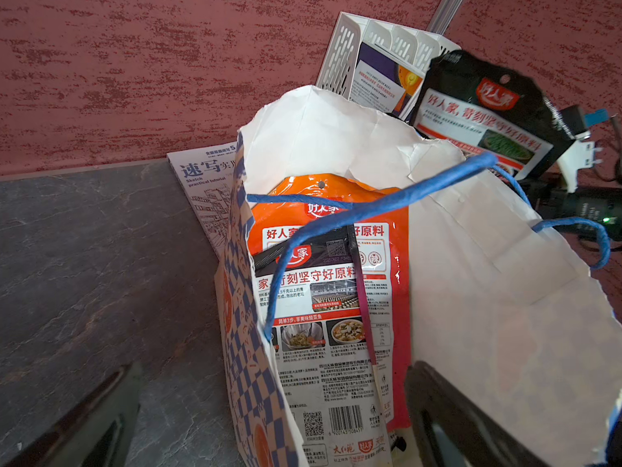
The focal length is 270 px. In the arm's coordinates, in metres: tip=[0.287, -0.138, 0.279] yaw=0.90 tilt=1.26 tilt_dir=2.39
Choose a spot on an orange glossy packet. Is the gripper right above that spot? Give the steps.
Orange glossy packet: at (383, 231)
Where the gripper would land: (210, 464)
Offset right in the picture ≈ 0.159 m
Offset up in the picture ≈ 0.190 m
Picture right, in the arm's axes = (cos(yaw), sin(yaw)) = (cos(0.90), sin(0.90)) = (0.622, 0.783)
Picture up, in the arm's axes = (-sin(yaw), cos(yaw)) = (-0.783, 0.622)
Move = offset right × picture right + offset up × picture up = 0.159 × (0.622, 0.783) + 0.190 × (-0.783, 0.622) = (-0.050, 0.243) m
New position = tip + move = (0.287, -0.138) + (-0.050, 0.243) = (0.237, 0.105) m
Length of the move = √((-0.050)² + 0.243²) = 0.248 m
Lined up (within 0.02 m)? 0.248 ≥ 0.02, so no
